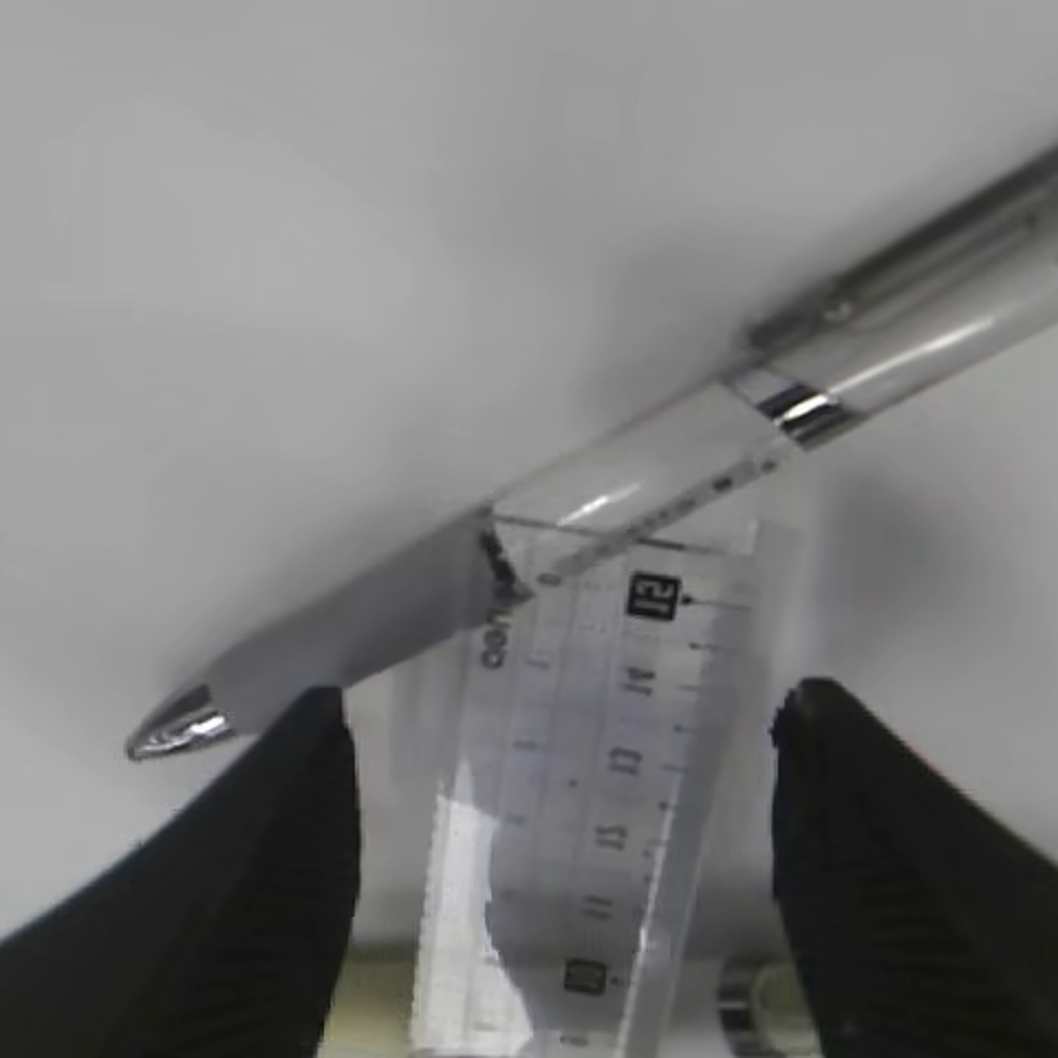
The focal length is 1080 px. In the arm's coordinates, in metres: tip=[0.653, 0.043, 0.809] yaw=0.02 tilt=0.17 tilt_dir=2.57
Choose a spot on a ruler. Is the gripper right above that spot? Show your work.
Ruler: at (596, 693)
Spot straight below the gripper: (557, 715)
Gap right in the picture ≈ 0.004 m
Gap up in the picture ≈ 0.006 m
Picture right, in the arm's axes = (cos(yaw), sin(yaw)) = (cos(0.02), sin(0.02)) = (1.000, 0.020)
Picture up, in the arm's axes = (-sin(yaw), cos(yaw)) = (-0.020, 1.000)
Move = gap right * picture right + gap up * picture up = 0.004 * (1.000, 0.020) + 0.006 * (-0.020, 1.000) = (0.004, 0.006) m
New position = tip + move = (0.653, 0.043) + (0.004, 0.006) = (0.657, 0.049) m
Distance to move = sqrt(0.004^2 + 0.006^2) = 0.007 m
Lined up (within 0.02 m)? 0.007 < 0.02, so yes
